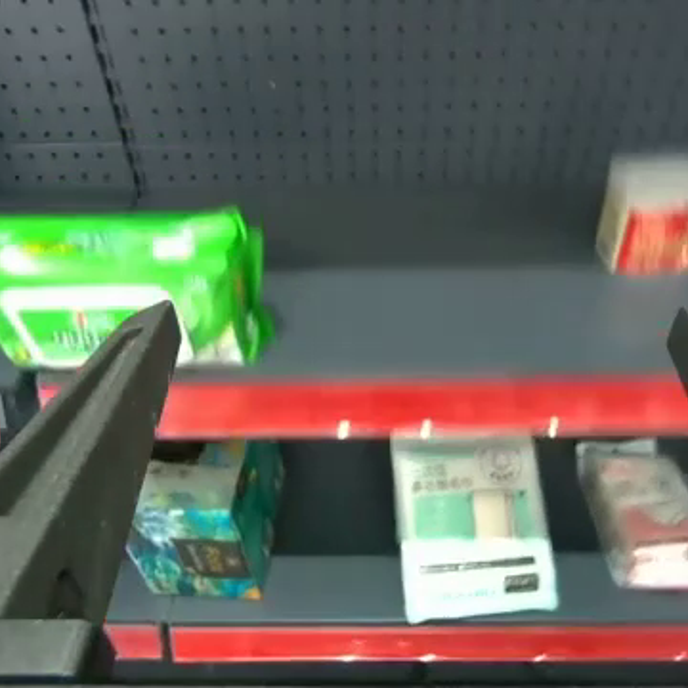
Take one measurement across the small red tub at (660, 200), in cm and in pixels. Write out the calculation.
Physical size ≈ 10.0 cm
Endpoints: (660, 153), (660, 274)
Apparent size = 274 − 153 = 121 px
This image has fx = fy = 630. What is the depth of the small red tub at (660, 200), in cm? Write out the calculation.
Depth = focal length × physical size ÷ apparent size = 630 × 10.0 ÷ 121 = 52.1 cm
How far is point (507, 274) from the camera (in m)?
0.54
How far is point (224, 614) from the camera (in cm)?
76.3
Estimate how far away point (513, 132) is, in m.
0.65
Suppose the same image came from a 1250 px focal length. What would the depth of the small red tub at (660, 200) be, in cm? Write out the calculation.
Depth = focal length × physical size ÷ apparent size = 1250 × 10.0 ÷ 121 = 103.3 cm
